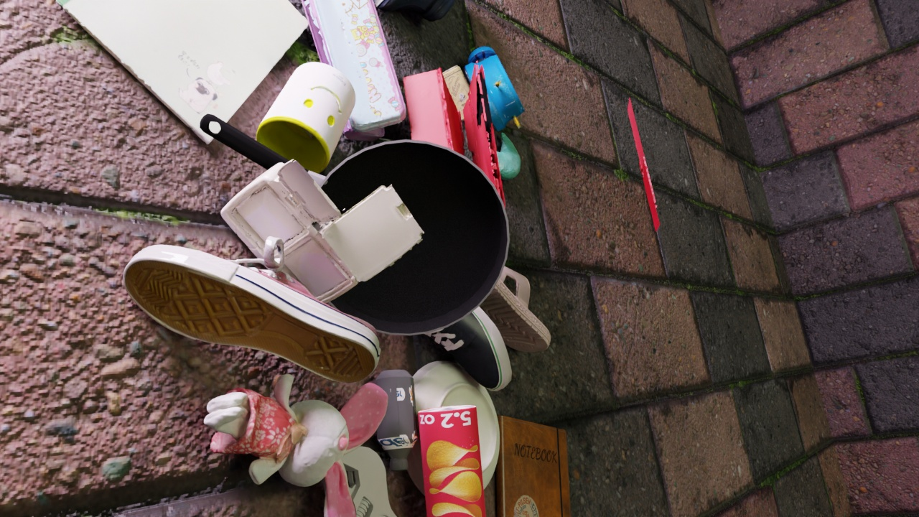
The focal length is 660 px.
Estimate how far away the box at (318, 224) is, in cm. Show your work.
Edges: (274, 165), (372, 278)
True size parallel to the image plane ≈ 14.2 cm
Apparent size = √((372 - 274)² + (278 - 165)²) = 150 px
Depth = focal length · true size / apparent size = 660 · 14.2 / 150 = 62.5 cm
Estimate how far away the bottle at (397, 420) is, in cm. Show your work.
Edges: (392, 369), (398, 470)
True size parallel to the image plane ≈ 11.5 cm
Apparent size = √((398 - 392)² + (470 - 369)²) = 101 px
Depth = focal length · true size / apparent size = 660 · 11.5 / 101 = 75.1 cm
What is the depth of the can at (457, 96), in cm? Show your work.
Edges: (444, 70), (463, 118)
True size parallel to the image plane ≈ 8.1 cm
Apparent size = √((463 - 444)² + (118 - 70)²) = 52 px
Depth = focal length · true size / apparent size = 660 · 8.1 / 52 = 102.8 cm
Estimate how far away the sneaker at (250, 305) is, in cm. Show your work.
Edges: (122, 272), (380, 350)
True size parallel to the image plane ≈ 25.5 cm
Apparent size = √((380 - 122)² + (350 - 272)²) = 270 px
Depth = focal length · true size / apparent size = 660 · 25.5 / 270 = 62.3 cm
